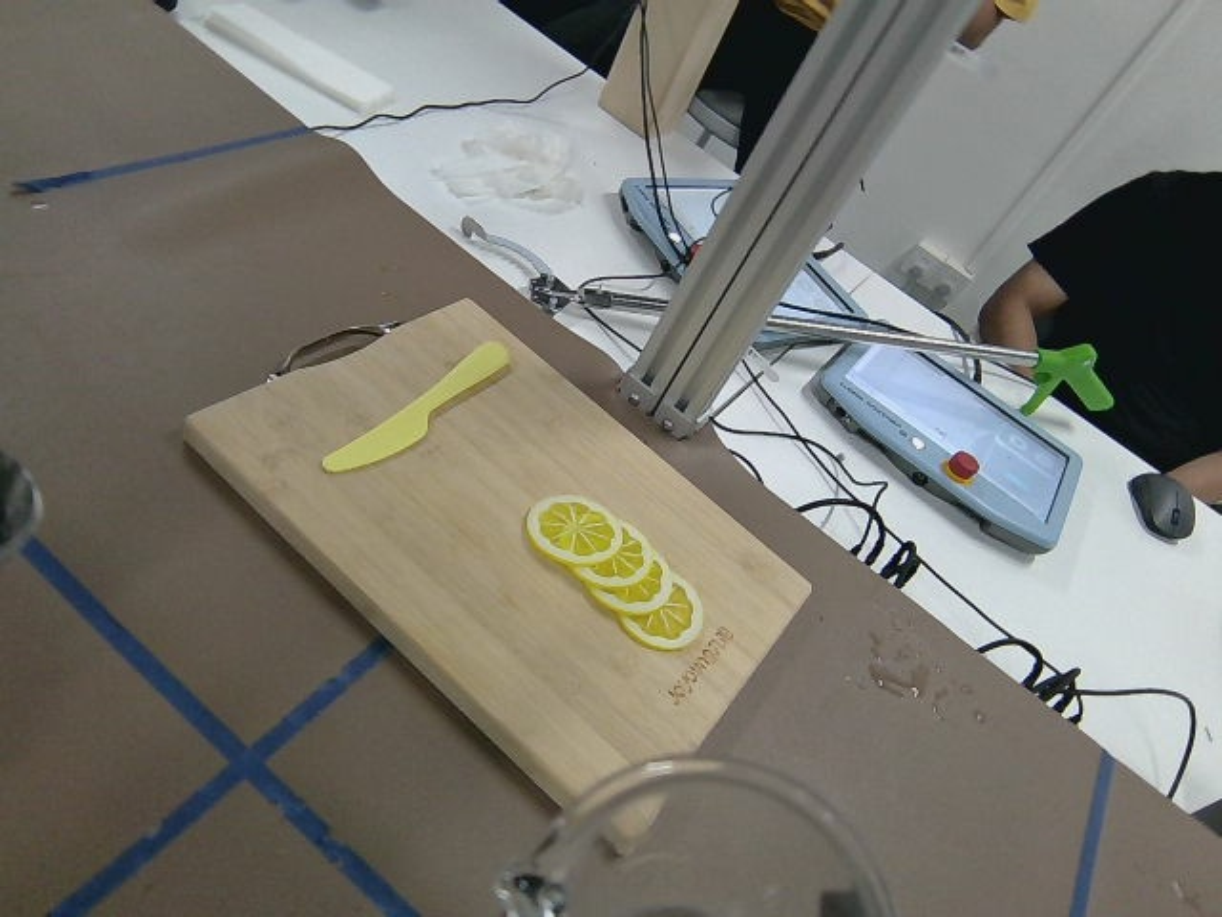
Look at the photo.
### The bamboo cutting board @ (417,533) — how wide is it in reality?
It measures about 12.6 in.

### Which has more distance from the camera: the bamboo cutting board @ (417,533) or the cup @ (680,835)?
I'd go with the bamboo cutting board.

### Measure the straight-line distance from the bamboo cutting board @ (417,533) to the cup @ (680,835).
My estimate is 10.1 in.

